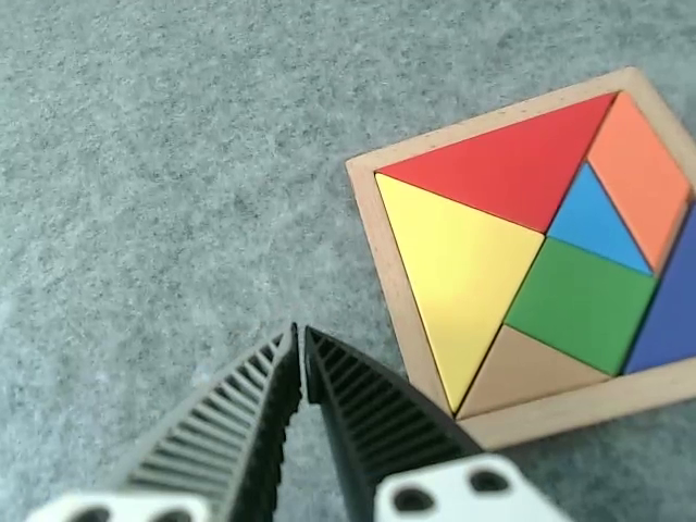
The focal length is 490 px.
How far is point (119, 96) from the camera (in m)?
0.270
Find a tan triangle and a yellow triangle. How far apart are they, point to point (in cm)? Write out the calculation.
Tan triangle: pixel (523, 370), depth ≈ 15.5 cm
Yellow triangle: pixel (468, 258), depth ≈ 17.4 cm
Gap in the image plane ≈ 3.8 cm
Depth gap = 17.4 - 15.5 = 1.9 cm
Total distance = sqrt(gap in the image plane^2 + depth gap^2) = sqrt(3.8^2 + 1.9^2) = 4.2 cm
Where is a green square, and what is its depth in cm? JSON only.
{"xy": [581, 303], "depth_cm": 15.9}
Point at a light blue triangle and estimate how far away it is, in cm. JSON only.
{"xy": [588, 222], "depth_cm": 17.1}
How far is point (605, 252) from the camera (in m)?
0.165
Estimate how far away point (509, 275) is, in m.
0.168
